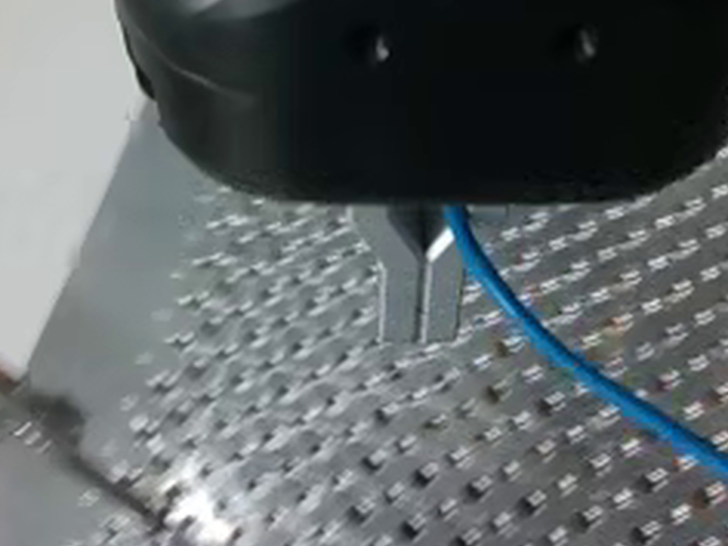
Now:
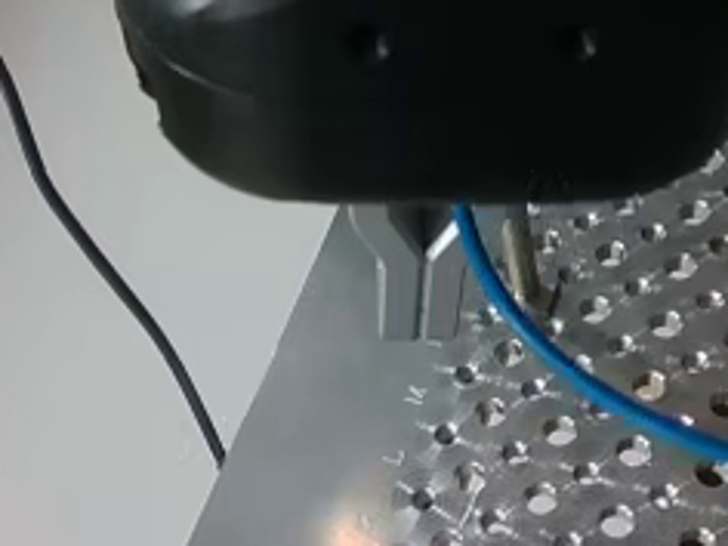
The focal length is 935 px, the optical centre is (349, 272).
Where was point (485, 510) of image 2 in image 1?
out of view
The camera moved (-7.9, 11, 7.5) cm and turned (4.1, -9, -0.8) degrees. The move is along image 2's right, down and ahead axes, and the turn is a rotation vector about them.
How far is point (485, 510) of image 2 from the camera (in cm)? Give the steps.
Match in image 1: out of view, so can't triangulate
Depth ≈ 25.6 cm
